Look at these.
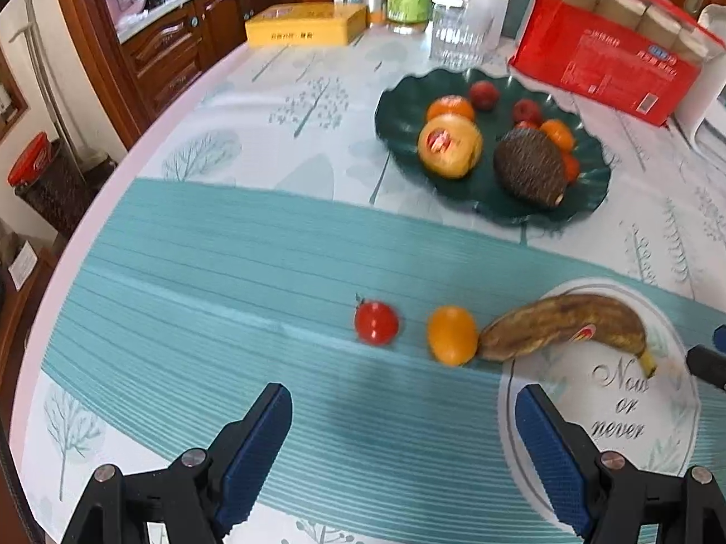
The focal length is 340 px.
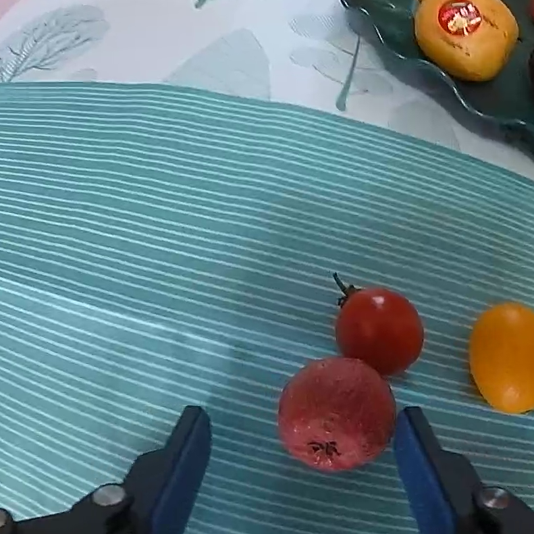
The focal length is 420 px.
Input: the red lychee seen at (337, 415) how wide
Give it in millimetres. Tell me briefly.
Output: I'd estimate 33 millimeters.
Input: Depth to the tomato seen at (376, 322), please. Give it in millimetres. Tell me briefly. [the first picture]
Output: Roughly 205 millimeters from the viewpoint.
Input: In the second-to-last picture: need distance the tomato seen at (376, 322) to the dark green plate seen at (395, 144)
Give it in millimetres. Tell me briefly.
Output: About 165 millimeters, straight-line.
